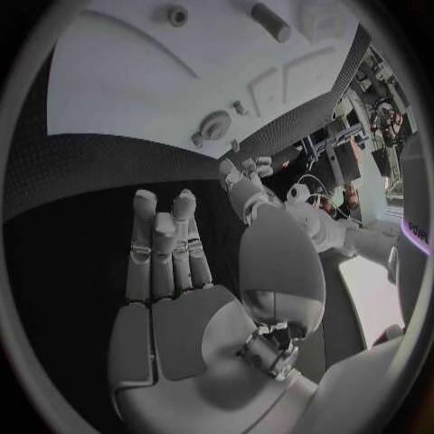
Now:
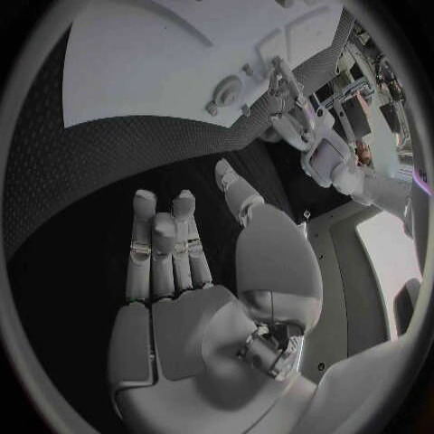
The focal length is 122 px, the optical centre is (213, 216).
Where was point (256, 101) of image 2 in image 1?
[246, 138]
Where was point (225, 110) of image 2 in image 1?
[212, 144]
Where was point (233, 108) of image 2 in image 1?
[221, 143]
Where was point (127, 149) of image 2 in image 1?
[109, 164]
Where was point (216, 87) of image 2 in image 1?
[203, 120]
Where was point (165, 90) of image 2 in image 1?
[149, 116]
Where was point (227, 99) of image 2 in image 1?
[214, 133]
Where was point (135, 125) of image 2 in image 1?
[118, 143]
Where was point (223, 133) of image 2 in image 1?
[211, 163]
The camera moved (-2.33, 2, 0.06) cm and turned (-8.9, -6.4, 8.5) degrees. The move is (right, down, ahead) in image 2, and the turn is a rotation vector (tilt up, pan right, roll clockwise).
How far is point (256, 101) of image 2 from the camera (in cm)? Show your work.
In image 1: (246, 138)
Lens distortion: too large to triangulate
Depth: about 28.7 cm
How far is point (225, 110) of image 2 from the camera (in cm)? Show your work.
In image 1: (212, 144)
Lens distortion: too large to triangulate
Depth: about 25.5 cm
